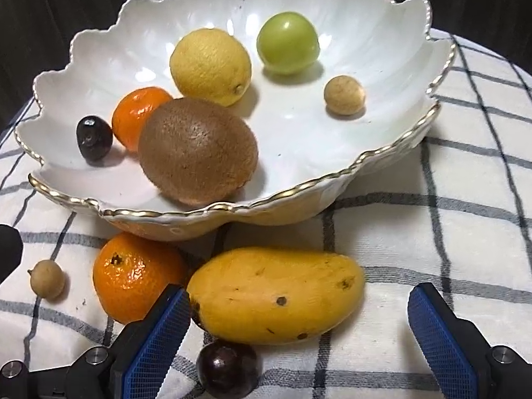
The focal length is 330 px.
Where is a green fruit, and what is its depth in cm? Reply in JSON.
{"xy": [289, 46], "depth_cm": 21.8}
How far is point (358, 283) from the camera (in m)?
0.133
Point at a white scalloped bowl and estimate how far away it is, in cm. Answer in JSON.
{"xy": [375, 39], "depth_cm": 23.4}
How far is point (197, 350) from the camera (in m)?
0.142
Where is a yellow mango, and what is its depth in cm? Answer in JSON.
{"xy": [253, 296], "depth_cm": 11.6}
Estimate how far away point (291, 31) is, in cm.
21.3
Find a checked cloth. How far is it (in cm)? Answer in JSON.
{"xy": [500, 211], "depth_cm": 17.8}
